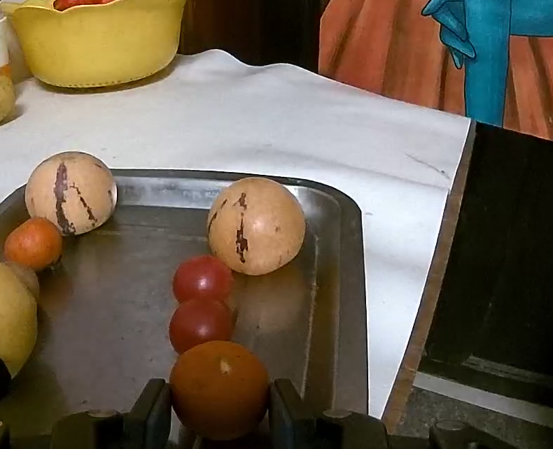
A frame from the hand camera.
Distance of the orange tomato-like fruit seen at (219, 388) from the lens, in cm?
13.0 centimetres
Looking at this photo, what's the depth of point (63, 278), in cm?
23.7 centimetres
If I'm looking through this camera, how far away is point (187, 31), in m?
0.625 metres
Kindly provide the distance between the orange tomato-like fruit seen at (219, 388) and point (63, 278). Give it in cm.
13.9 centimetres
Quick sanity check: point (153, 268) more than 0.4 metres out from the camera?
No
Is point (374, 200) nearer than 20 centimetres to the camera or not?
No
